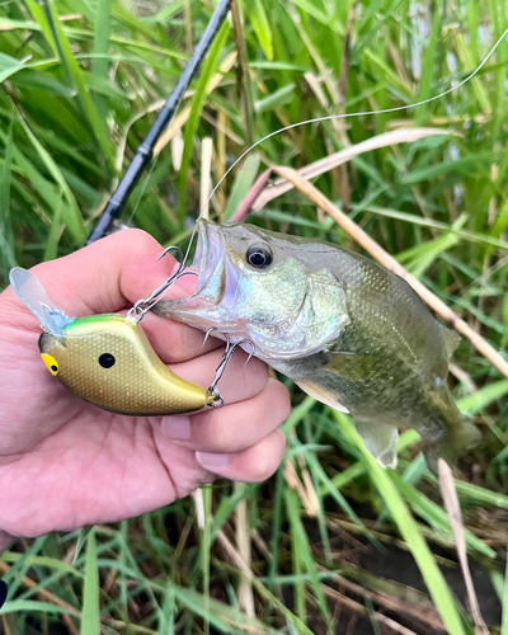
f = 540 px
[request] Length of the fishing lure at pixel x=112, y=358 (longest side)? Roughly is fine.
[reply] roughly 7 centimeters
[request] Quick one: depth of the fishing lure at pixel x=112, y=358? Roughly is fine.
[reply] roughly 15 centimeters
